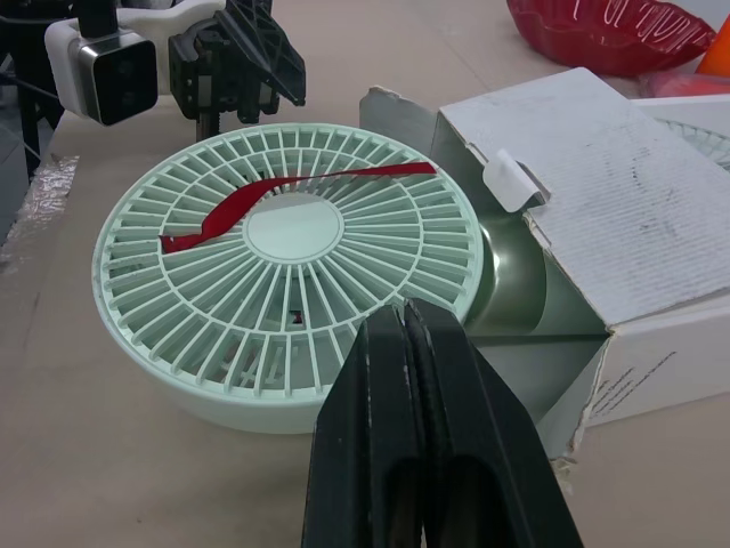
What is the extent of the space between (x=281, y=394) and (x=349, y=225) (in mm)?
60

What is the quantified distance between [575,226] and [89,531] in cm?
21.3

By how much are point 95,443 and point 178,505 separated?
47mm

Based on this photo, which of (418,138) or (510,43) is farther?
(510,43)

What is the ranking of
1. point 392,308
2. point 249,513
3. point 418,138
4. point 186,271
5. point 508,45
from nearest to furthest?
point 392,308 < point 186,271 < point 249,513 < point 418,138 < point 508,45

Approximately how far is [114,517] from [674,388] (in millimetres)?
237

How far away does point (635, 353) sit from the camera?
15.4 centimetres

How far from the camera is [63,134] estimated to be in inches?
13.30

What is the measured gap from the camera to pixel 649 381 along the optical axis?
18.1 centimetres

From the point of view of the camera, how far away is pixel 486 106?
0.704 ft

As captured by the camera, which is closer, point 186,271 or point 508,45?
point 186,271

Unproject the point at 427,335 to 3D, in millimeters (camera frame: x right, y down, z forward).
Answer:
(10, 10, 73)

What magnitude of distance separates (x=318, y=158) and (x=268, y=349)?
79 millimetres

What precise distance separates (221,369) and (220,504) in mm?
94

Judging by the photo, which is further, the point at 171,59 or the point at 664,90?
the point at 664,90

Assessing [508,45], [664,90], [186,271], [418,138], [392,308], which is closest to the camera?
[392,308]

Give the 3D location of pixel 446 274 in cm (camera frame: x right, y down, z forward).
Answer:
(2.4, -0.1, 13.3)

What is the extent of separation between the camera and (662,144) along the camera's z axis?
188mm

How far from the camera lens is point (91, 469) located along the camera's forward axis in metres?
0.182

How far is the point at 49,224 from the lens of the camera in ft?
0.902

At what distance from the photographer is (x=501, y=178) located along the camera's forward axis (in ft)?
0.561

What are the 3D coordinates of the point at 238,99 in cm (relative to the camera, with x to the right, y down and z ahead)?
(-7.3, -10.2, 25.8)

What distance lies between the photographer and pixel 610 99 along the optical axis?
8.18 inches
